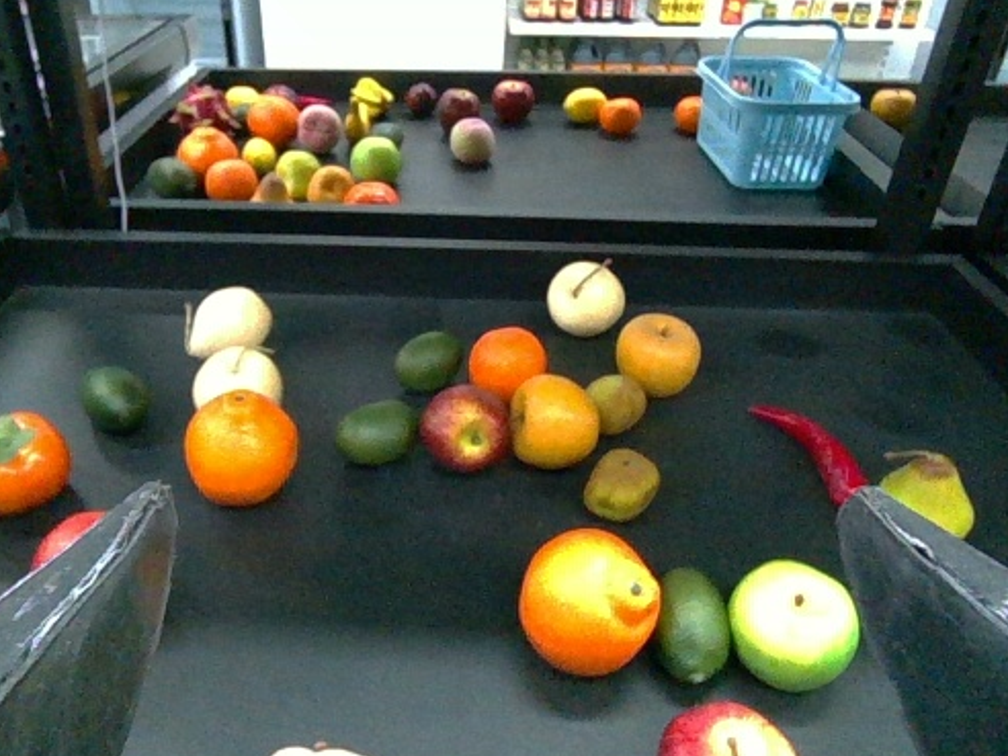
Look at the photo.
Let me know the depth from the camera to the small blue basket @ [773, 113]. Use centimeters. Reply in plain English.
Relative to the camera, the small blue basket @ [773, 113] sits at a depth of 131.9 cm.
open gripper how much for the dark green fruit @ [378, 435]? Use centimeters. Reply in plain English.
To grasp the dark green fruit @ [378, 435], the gripper must open about 7.3 cm.
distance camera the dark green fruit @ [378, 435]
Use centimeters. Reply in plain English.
The dark green fruit @ [378, 435] is at a depth of 73.4 cm.
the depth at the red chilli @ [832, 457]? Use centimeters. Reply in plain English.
From where the picture was taken, the red chilli @ [832, 457] is about 72.1 cm away.
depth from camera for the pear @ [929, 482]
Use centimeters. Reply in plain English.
Along the camera's viewing axis, the pear @ [929, 482] is 63.1 cm out.
